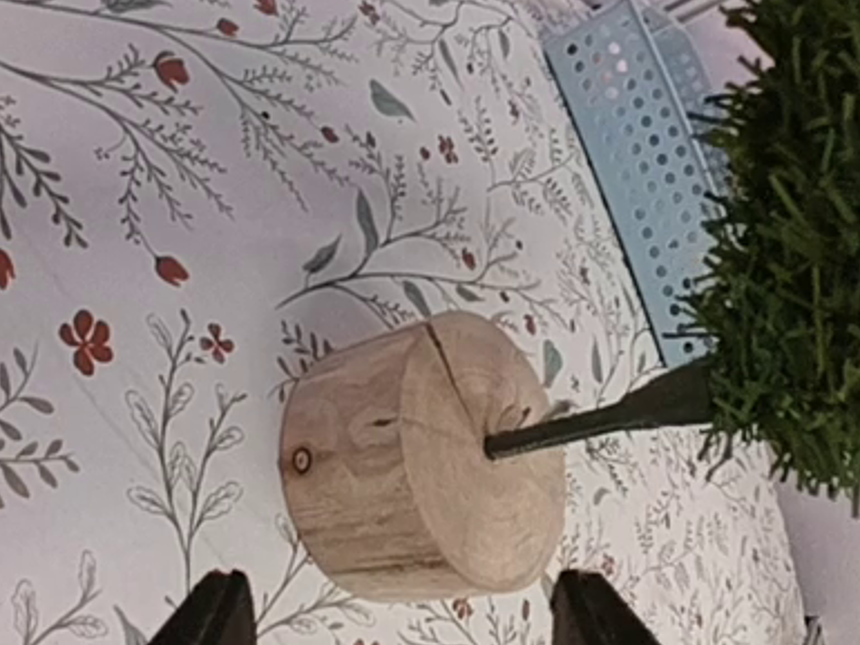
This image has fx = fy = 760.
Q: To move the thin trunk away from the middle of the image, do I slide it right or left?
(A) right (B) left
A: (A)
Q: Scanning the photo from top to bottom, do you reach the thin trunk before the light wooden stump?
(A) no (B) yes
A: (B)
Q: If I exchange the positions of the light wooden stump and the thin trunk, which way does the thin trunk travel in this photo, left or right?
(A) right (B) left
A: (B)
